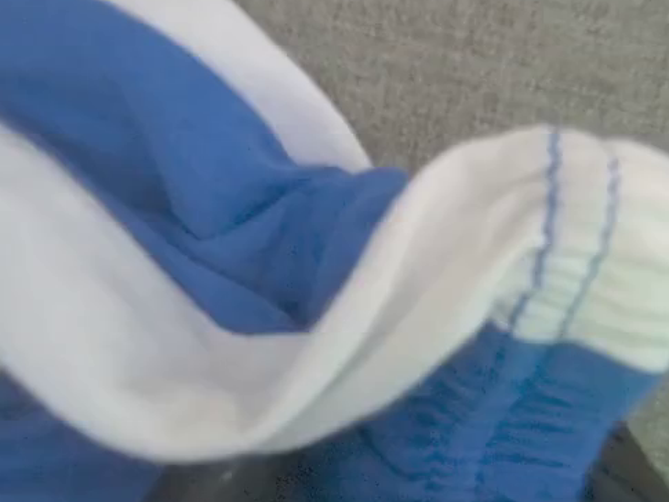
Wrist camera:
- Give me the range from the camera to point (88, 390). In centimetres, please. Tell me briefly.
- The camera depth at point (88, 390) is 7.2 cm.
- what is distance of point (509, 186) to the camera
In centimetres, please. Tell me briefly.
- The z-distance from the camera to point (509, 186) is 6.7 cm.
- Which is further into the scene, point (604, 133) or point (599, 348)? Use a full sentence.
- Comparing point (604, 133) with point (599, 348), the object at greater depth is point (604, 133).
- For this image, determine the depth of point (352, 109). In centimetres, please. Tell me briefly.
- The camera's distance to point (352, 109) comes out to 9.6 cm.
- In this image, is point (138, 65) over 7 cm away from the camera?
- Yes.
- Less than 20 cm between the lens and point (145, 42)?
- Yes.
